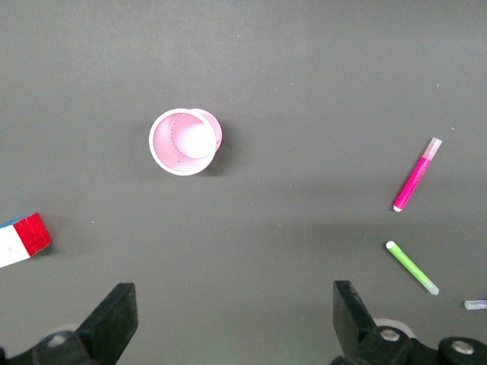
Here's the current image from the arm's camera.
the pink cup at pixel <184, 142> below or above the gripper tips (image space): Above
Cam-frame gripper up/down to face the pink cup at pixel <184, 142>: Up
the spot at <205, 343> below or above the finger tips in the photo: Below
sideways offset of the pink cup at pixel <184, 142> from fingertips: Left by 108 millimetres
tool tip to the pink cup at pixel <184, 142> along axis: 390 millimetres
